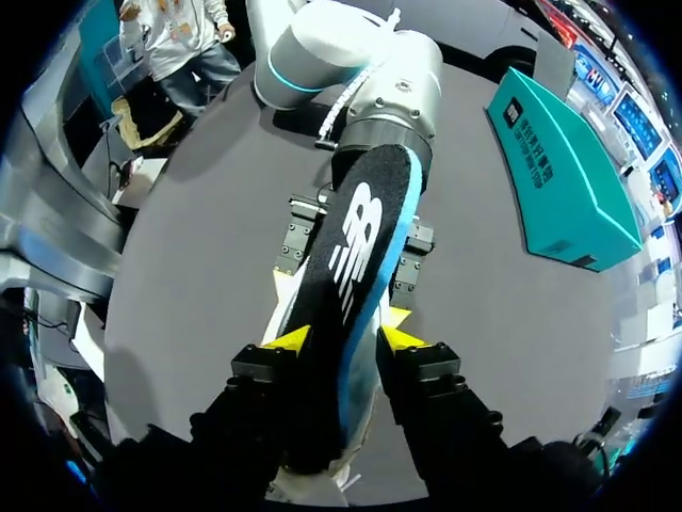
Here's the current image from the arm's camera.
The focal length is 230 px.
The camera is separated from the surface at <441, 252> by 9.9 in.
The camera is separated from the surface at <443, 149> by 12.5 in.
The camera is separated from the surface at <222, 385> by 7.3 in.
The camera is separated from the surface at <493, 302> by 9.0 in.
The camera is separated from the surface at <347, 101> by 8.1 in.
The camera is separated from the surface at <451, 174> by 11.7 in.
